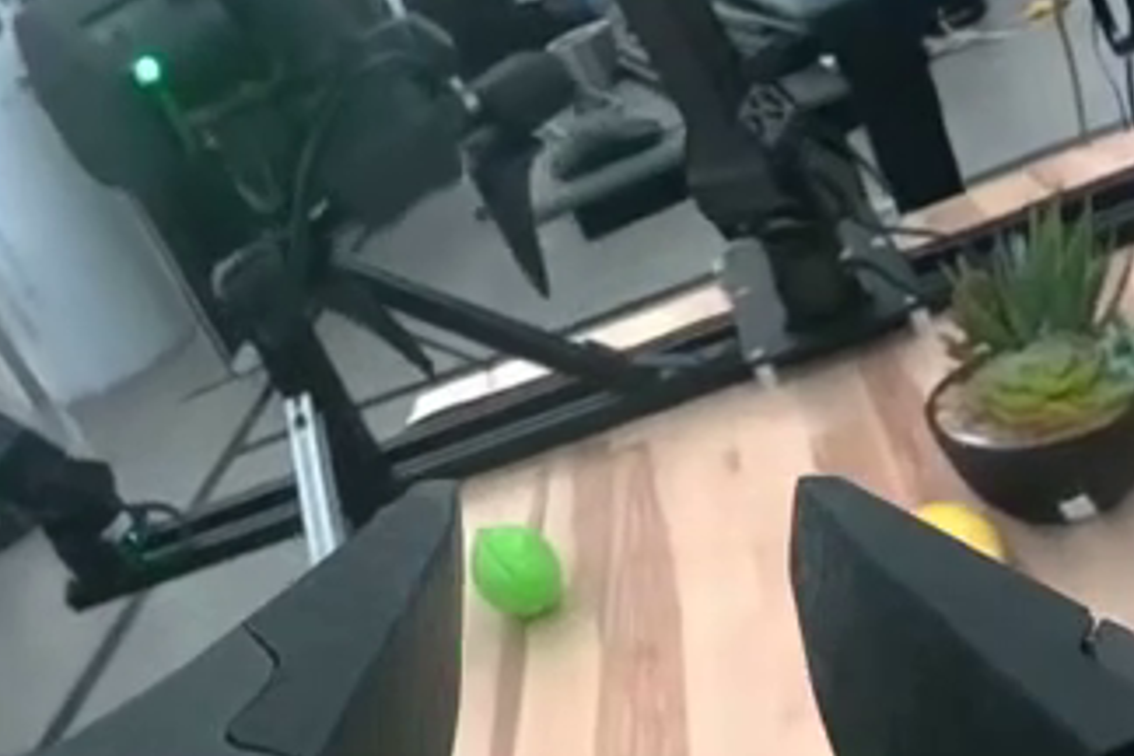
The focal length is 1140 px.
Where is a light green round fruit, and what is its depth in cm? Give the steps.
Position in the image: (512, 558)
Endpoints: (516, 526), (516, 617)
Span in pixels = 617 - 526 = 91 px
Real span ~ 5.1 cm
Distance = focal length * real span / span in pixels = 1140 * 5.1 / 91 = 63.9 cm
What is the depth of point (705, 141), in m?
0.717
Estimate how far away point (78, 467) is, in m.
0.901
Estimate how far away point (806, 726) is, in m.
0.495
